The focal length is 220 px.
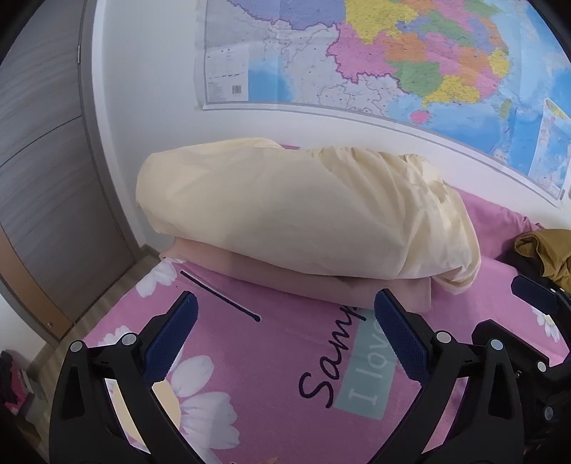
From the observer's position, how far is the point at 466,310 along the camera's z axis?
20.0cm

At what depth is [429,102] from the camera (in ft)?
0.911

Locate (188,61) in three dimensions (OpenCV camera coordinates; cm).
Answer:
(-25.8, -44.1, 41.0)

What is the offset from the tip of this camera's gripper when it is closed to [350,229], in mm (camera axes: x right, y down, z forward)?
(58, -35, 61)

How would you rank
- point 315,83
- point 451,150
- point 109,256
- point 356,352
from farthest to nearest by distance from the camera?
point 109,256
point 315,83
point 451,150
point 356,352

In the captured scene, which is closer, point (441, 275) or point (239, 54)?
point (441, 275)

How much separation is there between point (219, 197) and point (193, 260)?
3.54 inches

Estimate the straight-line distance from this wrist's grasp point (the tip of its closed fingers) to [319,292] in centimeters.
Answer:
9.1

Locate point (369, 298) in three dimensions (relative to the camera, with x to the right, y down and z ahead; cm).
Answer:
(7.8, 6.5, 19.0)

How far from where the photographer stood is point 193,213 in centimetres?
23.6

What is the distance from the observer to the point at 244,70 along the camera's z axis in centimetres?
38.6

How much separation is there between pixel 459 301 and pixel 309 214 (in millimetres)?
235

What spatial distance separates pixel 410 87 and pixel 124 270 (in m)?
1.531

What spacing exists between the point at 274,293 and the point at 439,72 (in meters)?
0.434

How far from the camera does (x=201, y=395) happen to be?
0.468ft

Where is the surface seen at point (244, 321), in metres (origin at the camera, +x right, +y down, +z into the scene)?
(-0.042, 0.092, 0.206)

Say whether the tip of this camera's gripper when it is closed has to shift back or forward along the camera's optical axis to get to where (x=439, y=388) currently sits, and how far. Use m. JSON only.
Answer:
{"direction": "back", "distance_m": 0.093}

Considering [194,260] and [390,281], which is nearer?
[390,281]

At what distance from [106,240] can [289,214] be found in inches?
49.00

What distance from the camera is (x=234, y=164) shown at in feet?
0.826

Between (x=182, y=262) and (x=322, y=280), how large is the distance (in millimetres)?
179

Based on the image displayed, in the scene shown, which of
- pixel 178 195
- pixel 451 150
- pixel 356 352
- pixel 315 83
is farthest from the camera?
pixel 315 83

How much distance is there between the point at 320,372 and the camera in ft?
0.542

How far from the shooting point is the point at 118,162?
84.4 cm

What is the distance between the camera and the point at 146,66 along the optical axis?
17.89 inches

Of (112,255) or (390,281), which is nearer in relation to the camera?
(390,281)

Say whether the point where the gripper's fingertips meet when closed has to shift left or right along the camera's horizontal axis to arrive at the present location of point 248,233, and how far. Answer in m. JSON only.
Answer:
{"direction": "left", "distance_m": 0.038}
